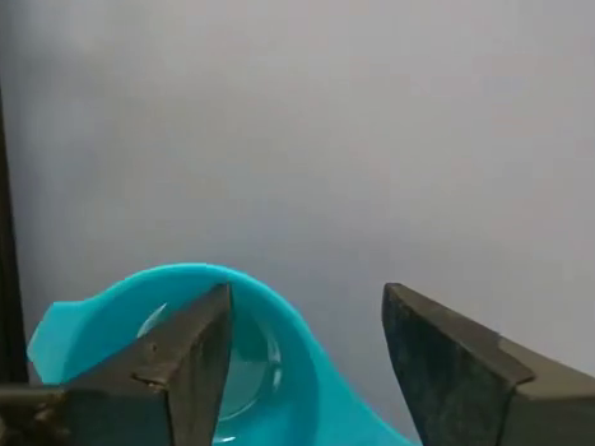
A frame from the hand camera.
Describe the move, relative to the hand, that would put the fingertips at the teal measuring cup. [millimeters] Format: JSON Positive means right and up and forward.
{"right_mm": -12, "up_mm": -47, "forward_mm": 12}
